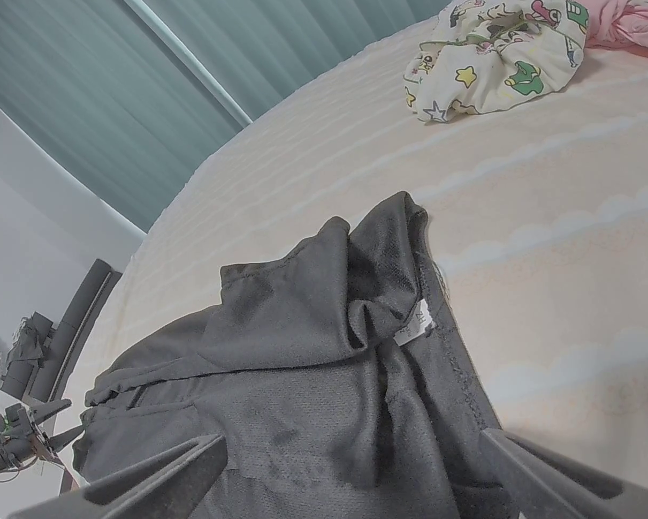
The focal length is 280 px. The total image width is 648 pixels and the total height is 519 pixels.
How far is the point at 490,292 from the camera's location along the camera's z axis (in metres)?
0.130

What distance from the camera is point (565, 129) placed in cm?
16.2

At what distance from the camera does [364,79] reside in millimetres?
579

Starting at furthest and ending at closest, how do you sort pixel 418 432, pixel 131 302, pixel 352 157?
1. pixel 131 302
2. pixel 352 157
3. pixel 418 432

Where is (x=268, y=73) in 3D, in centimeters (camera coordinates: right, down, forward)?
(-31.1, -101.5, 138.1)

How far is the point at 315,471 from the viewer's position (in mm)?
108

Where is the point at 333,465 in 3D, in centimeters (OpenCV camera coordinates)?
(0.3, 9.3, 10.5)

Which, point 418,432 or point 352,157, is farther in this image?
point 352,157

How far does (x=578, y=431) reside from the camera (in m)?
0.067

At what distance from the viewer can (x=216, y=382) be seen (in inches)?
7.97

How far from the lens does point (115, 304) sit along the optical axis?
724 millimetres

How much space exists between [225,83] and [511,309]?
1.786 meters

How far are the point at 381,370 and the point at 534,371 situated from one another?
0.073m

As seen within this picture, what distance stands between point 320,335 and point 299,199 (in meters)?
0.227

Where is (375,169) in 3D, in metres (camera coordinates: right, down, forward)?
(0.051, -0.091, 0.274)

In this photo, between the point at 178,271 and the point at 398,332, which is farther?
the point at 178,271

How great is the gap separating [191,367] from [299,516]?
177mm

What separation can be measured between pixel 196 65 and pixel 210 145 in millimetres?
508

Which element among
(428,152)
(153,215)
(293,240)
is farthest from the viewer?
(153,215)

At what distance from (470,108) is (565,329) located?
0.761 ft

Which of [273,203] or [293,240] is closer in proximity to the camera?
[293,240]

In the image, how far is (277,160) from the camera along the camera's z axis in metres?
0.510

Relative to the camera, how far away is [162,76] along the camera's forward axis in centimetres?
138.4
